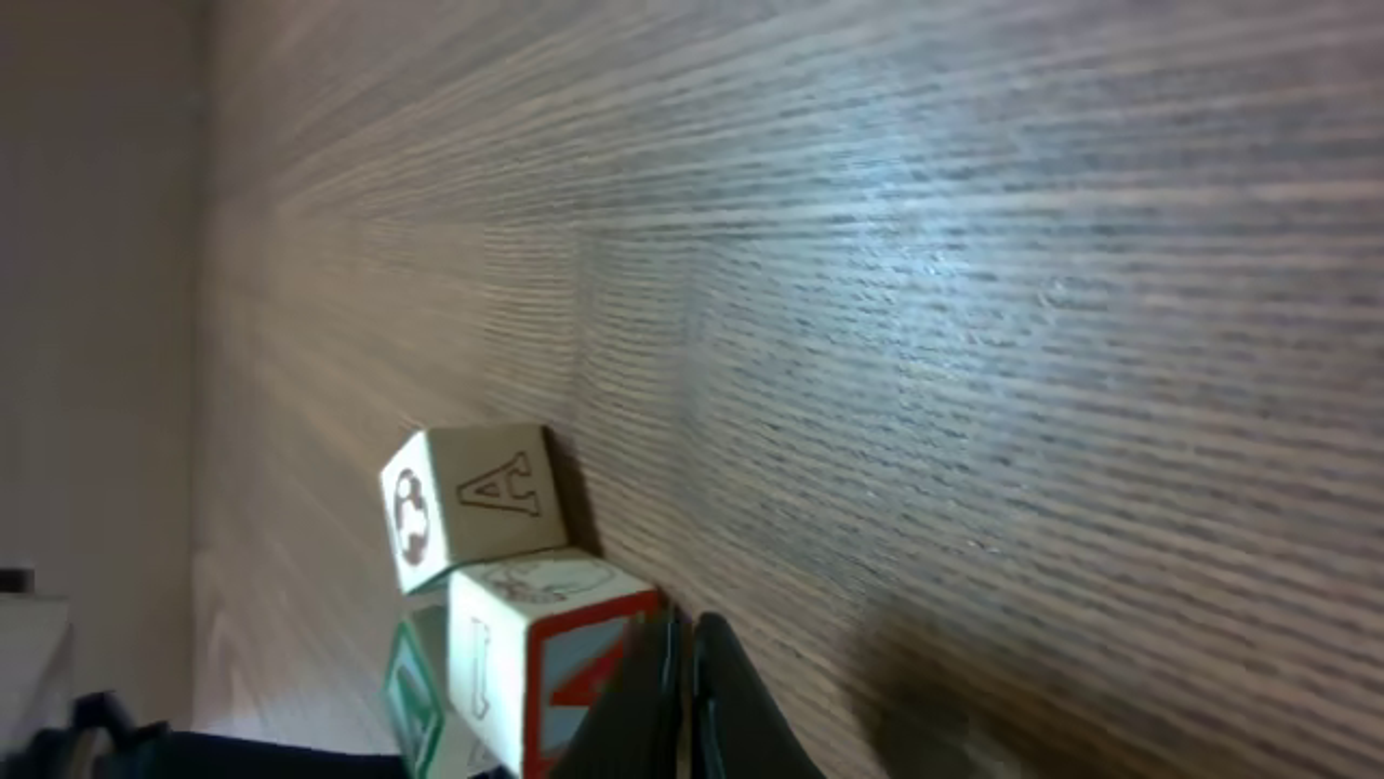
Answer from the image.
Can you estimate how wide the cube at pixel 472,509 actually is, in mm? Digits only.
39
